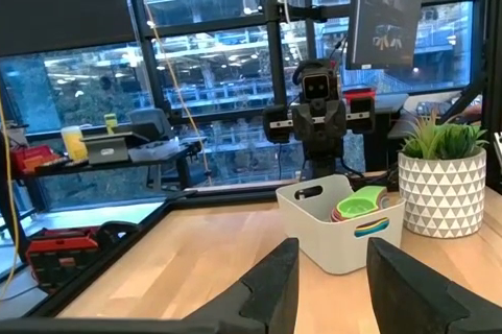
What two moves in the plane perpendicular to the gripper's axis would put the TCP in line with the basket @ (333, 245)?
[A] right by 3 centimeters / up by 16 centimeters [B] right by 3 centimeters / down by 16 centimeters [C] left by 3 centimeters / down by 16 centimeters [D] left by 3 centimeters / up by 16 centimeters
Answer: B
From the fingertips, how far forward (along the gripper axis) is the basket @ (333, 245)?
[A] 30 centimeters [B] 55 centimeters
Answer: A
